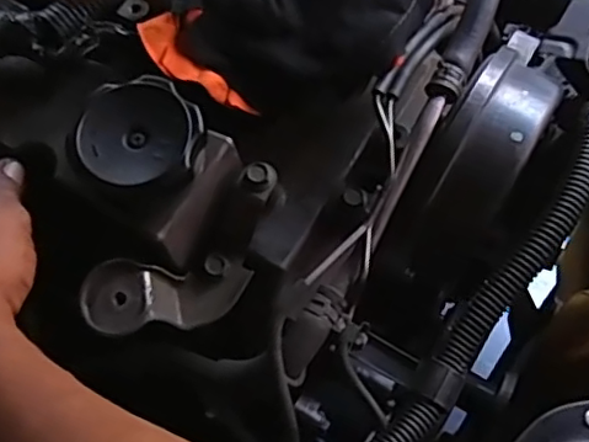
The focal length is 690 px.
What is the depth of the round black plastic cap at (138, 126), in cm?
34.0
